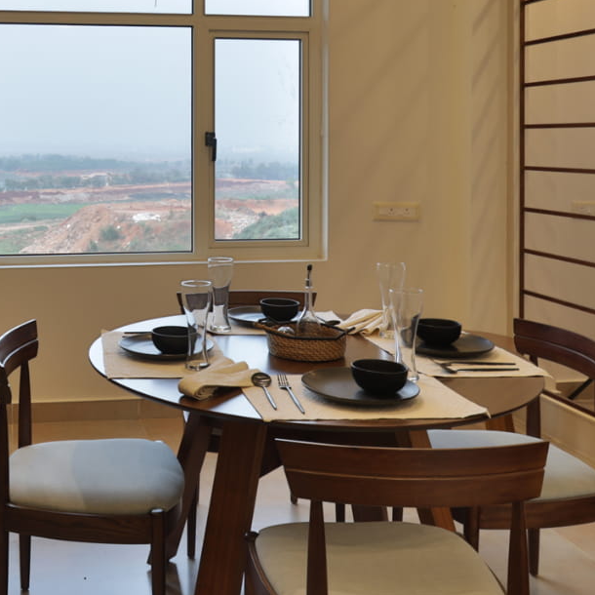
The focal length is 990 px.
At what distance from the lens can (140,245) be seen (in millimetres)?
4914

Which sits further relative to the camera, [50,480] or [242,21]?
[242,21]

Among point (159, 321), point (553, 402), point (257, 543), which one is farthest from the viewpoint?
point (553, 402)

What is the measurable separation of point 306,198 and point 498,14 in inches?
49.8

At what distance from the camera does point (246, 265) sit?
4.81 meters

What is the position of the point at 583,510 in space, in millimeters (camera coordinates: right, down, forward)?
(704, 524, 2427)

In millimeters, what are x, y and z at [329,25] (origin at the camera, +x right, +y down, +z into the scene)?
(152, -1303, 4809)

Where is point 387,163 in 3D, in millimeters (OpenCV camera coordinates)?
(444, -660, 4915)

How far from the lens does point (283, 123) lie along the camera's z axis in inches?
197

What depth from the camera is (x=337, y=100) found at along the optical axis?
191 inches

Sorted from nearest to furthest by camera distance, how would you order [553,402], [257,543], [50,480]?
[257,543] < [50,480] < [553,402]

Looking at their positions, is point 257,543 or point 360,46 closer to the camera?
point 257,543

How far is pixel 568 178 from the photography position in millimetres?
4655

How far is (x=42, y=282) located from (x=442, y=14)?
2.33 meters

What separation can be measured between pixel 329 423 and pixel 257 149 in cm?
321

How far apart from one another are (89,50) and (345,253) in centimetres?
158

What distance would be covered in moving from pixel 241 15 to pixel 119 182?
39.8 inches

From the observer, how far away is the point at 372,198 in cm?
492

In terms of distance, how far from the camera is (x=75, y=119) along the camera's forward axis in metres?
4.83

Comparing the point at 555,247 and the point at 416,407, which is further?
the point at 555,247

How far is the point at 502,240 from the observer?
483 centimetres

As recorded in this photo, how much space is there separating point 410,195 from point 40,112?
1844 millimetres

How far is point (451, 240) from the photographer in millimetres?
4995
